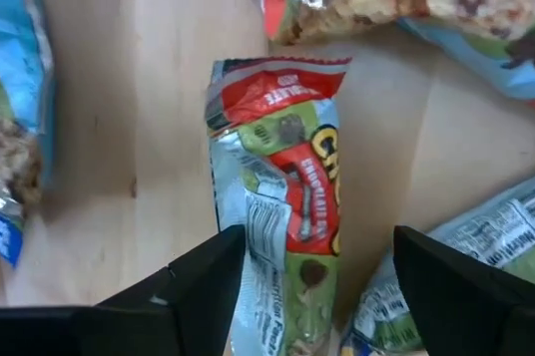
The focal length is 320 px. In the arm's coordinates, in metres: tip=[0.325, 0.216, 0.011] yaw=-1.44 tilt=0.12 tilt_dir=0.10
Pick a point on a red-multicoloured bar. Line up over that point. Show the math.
Red-multicoloured bar: at (281, 200)
Where the gripper would land: (319, 238)
Gap right in the picture ~ -0.013 m
Gap up in the picture ~ 0.020 m
Picture right, in the arm's axes = (cos(yaw), sin(yaw)) = (cos(-1.44), sin(-1.44)) = (0.130, -0.991)
Picture up, in the arm's axes = (-sin(yaw), cos(yaw)) = (0.991, 0.130)
Move = gap right * picture right + gap up * picture up = -0.013 * (0.130, -0.991) + 0.020 * (0.991, 0.130) = (0.018, 0.015) m
Goal = tip + move = (0.325, 0.216) + (0.018, 0.015) = (0.343, 0.231) m
Distance to move = sqrt(0.018**2 + 0.015**2) = 0.023 m
Lined up before moving (within 0.02 m)? 0.023 >= 0.02, so no
